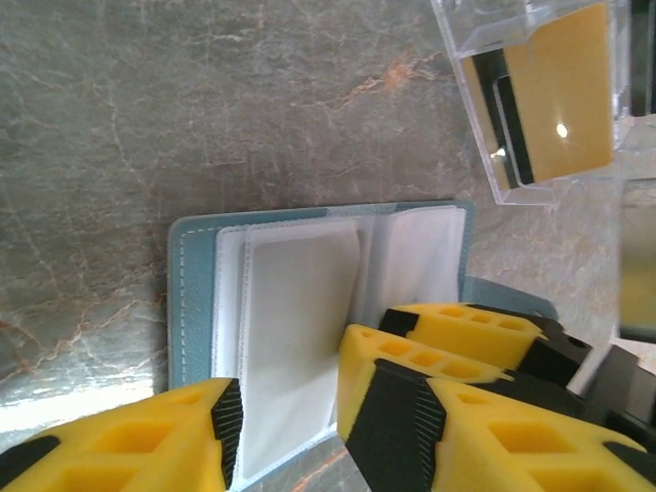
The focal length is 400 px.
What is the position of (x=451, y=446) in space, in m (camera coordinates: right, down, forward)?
(0.023, 0.036, 0.071)

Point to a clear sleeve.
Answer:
[292,309]

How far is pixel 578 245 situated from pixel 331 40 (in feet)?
1.100

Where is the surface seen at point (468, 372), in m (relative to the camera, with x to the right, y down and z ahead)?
(0.043, 0.037, 0.119)

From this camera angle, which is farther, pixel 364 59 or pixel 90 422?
pixel 364 59

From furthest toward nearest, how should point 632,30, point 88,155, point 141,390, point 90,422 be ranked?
point 632,30 → point 141,390 → point 88,155 → point 90,422

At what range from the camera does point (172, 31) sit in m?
0.101

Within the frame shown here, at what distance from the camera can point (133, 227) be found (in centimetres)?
10.6

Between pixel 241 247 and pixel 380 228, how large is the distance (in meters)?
0.065

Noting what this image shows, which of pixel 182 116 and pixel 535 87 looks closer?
pixel 182 116

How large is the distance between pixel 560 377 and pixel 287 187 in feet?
0.368

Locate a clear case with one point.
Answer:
[543, 92]

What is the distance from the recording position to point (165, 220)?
0.364 feet

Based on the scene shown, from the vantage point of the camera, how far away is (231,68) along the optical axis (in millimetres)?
113

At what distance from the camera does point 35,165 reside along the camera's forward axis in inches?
3.49

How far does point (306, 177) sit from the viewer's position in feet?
0.460

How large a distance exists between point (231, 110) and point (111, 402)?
0.293 ft

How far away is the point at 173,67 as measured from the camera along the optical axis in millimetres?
103

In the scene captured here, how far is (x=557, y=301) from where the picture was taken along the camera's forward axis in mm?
362
